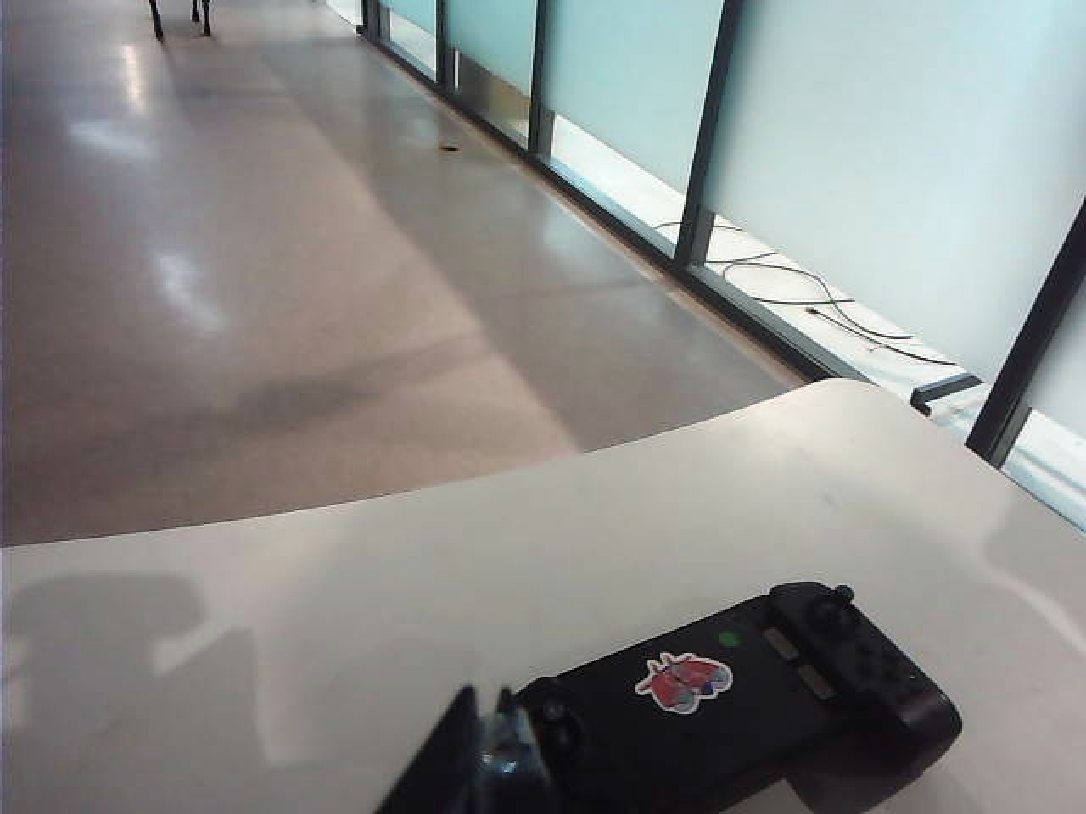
Edge to edge, how wide is the red sticker? I need it in cm. Number only. Answer: 3.5
the depth at the red sticker? I need it in cm. Number only. Answer: 38.4
